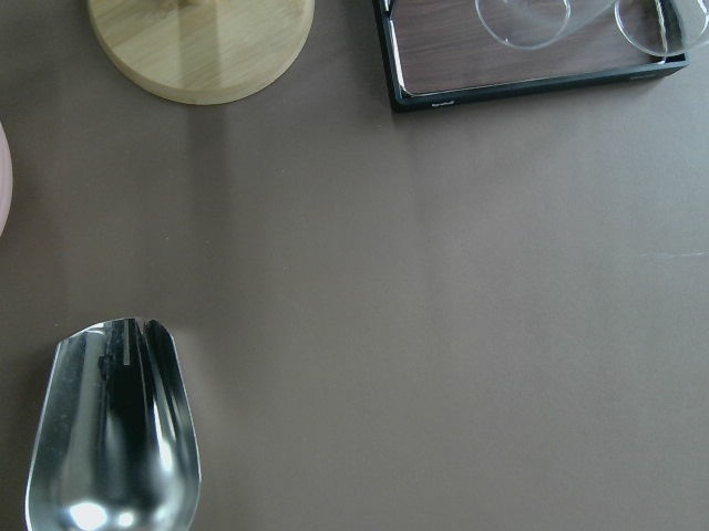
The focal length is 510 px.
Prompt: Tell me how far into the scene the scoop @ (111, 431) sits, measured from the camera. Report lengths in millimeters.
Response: 301

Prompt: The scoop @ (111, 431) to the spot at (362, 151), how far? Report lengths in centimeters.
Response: 23.6

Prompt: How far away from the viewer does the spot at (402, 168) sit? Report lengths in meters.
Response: 0.352

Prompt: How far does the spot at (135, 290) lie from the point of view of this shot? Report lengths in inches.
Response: 13.1

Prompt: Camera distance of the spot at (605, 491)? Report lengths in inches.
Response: 13.6

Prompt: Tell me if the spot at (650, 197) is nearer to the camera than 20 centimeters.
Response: no

